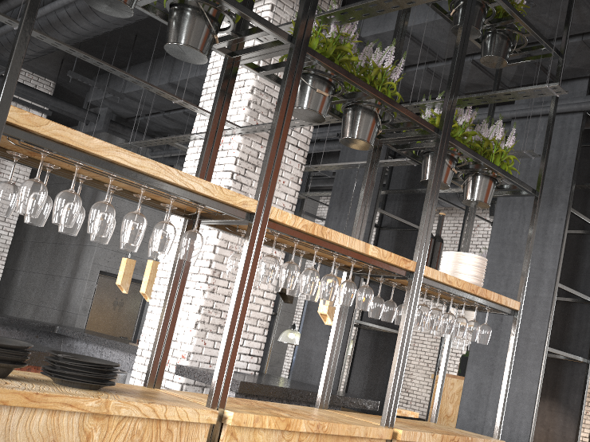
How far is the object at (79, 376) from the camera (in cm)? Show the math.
Opposite edges: (42, 371), (116, 379)
Real span: about 32.2 cm
Apparent span = sqrt((116 - 42)^2 + (379 - 371)^2) = 74 px
Focal length: about 710 px
Distance from the camera = focal length * real span / apparent span = 710 * 32.2 / 74 = 308.9 cm
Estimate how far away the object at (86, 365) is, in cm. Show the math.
Opposite edges: (44, 360), (119, 370)
Real span: about 32.6 cm
Apparent span = sqrt((119 - 44)^2 + (370 - 360)^2) = 76 px
Distance from the camera = focal length * real span / apparent span = 710 * 32.6 / 76 = 304.6 cm
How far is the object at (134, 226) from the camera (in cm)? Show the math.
Opposite edges: (143, 192), (126, 251)
Real span: about 29.3 cm
Apparent span = sqrt((143 - 126)^2 + (251 - 192)^2) = 61 px
Distance from the camera = focal length * real span / apparent span = 710 * 29.3 / 61 = 341.0 cm
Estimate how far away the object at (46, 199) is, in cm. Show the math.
Opposite edges: (54, 165), (34, 226)
Real span: about 27.6 cm
Apparent span = sqrt((54 - 34)^2 + (226 - 165)^2) = 64 px
Distance from the camera = focal length * real span / apparent span = 710 * 27.6 / 64 = 306.2 cm
